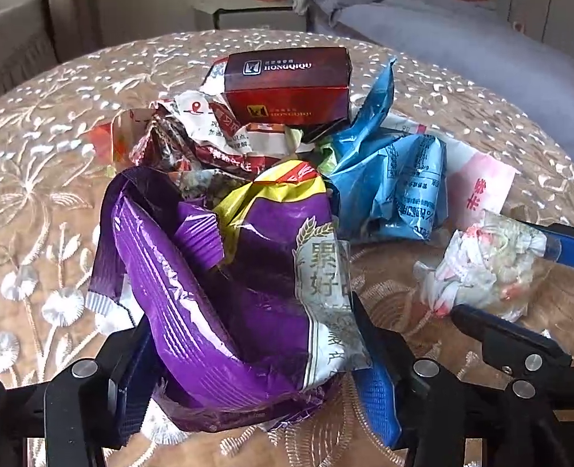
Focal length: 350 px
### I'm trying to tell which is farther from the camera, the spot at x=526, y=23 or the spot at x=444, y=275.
The spot at x=526, y=23

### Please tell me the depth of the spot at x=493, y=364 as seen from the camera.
115 mm

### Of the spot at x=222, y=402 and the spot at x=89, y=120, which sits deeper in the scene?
The spot at x=89, y=120

